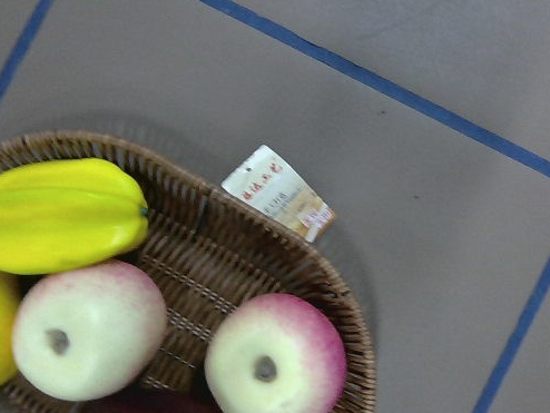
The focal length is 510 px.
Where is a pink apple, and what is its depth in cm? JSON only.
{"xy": [276, 361], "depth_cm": 27.2}
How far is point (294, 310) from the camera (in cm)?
29.2
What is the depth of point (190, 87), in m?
0.35
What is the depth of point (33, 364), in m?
0.27
